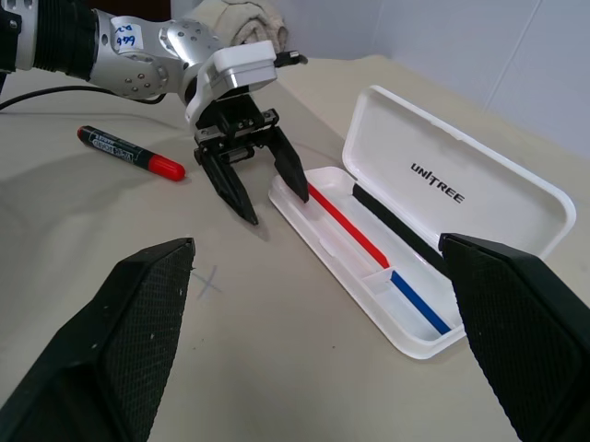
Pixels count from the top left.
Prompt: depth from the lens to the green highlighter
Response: No green highlighter in this image.

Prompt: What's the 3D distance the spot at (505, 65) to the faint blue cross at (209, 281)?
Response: 698 millimeters.

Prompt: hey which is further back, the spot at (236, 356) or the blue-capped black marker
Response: Not in frame.

